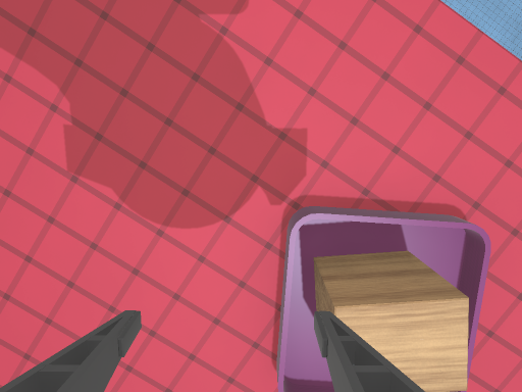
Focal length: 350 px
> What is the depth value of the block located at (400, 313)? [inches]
5.7 in
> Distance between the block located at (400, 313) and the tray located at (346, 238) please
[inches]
2.6 in
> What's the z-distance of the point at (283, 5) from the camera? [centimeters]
18.9 cm
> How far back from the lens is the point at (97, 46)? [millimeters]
193 mm
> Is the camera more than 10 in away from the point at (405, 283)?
Nope
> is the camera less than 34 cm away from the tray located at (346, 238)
Yep
